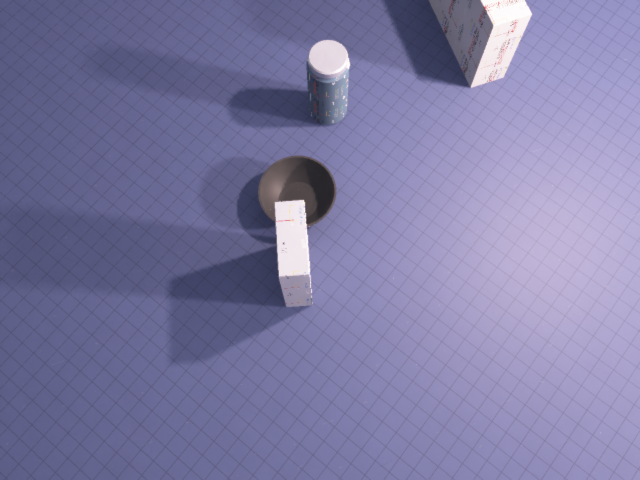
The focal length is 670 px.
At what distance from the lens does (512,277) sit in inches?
39.83

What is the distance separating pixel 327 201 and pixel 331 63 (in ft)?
0.677

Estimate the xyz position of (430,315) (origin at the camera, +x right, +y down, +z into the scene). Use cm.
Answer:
(16.3, 11.2, 99.5)

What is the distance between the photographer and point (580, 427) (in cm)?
94.1

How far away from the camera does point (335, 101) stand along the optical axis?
102.5 cm

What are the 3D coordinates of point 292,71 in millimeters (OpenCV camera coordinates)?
(-46, -283, 1130)

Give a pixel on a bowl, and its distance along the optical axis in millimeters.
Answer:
(298, 185), 1059 millimeters

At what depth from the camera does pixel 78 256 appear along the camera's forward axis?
40.55 inches

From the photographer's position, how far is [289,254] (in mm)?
848

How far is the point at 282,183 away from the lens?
1055 millimetres

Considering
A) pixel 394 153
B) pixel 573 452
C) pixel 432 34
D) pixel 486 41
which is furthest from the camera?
pixel 432 34

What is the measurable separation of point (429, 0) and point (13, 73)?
0.720m

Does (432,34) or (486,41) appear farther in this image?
(432,34)

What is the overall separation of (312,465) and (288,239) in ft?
1.058

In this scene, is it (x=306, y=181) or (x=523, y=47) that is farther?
(x=523, y=47)

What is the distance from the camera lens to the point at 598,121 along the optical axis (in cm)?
109.3

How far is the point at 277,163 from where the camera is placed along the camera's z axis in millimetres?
1031

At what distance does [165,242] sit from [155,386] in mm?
218
